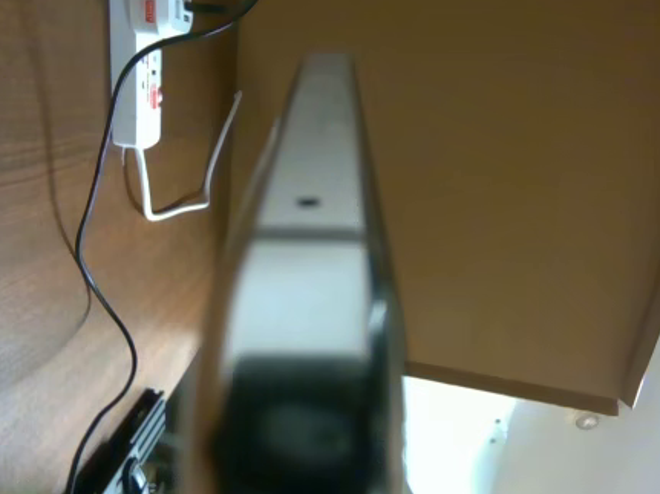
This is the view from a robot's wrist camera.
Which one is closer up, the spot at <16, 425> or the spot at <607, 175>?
The spot at <16, 425>.

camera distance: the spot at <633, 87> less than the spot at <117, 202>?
Nope.

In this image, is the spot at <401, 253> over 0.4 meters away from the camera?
Yep.

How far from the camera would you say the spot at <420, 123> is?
0.800 meters.

